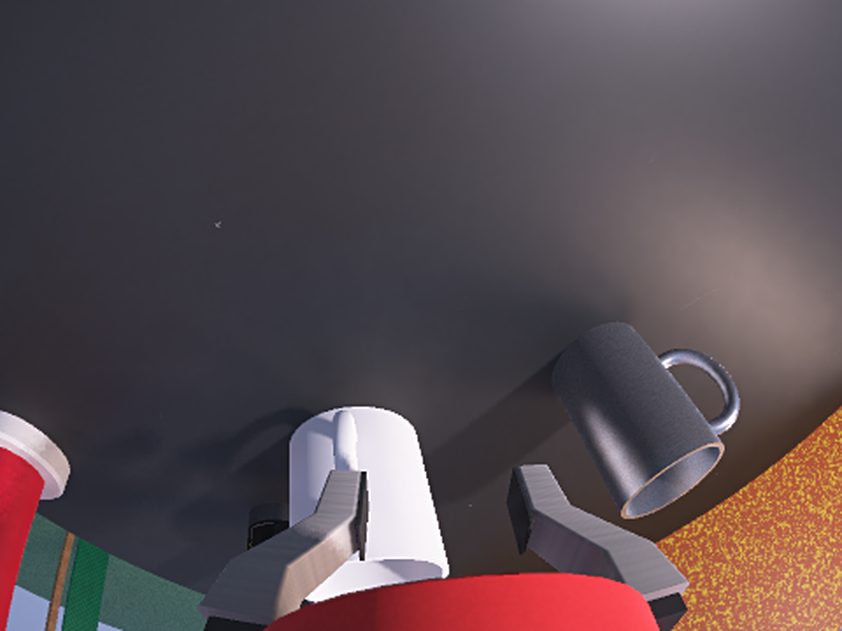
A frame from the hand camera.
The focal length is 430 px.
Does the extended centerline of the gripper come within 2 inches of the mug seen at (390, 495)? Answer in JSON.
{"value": false}
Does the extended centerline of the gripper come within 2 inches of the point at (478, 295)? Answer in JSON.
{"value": true}
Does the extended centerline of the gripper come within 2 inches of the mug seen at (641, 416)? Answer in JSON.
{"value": false}
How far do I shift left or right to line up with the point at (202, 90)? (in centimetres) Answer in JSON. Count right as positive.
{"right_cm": -8.5}
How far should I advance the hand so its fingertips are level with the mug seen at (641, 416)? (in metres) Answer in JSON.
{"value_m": 0.064}
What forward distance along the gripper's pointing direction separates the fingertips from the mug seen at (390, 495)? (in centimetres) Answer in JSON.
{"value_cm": 6.2}
